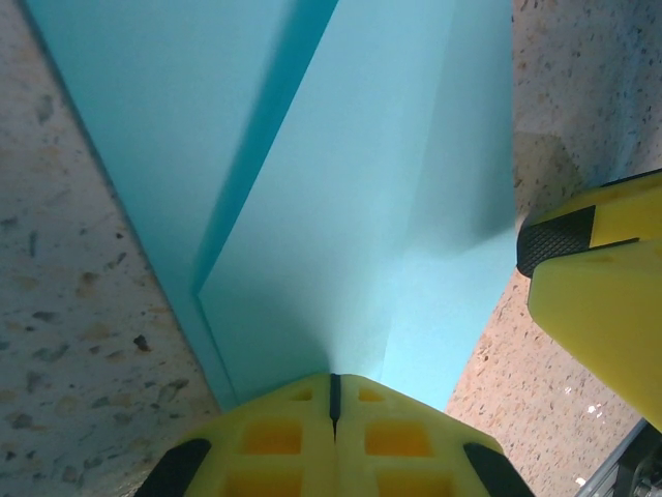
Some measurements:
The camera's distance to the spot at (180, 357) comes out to 7.4 cm.
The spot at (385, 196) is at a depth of 8.8 cm.
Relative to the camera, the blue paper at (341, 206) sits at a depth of 8.3 cm.
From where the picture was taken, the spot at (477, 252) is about 11.4 cm away.
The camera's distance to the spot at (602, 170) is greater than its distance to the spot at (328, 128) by 6.5 cm.
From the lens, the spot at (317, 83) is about 7.1 cm away.
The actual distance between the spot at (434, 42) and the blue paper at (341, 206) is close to 3.9 cm.
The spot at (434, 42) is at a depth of 8.3 cm.
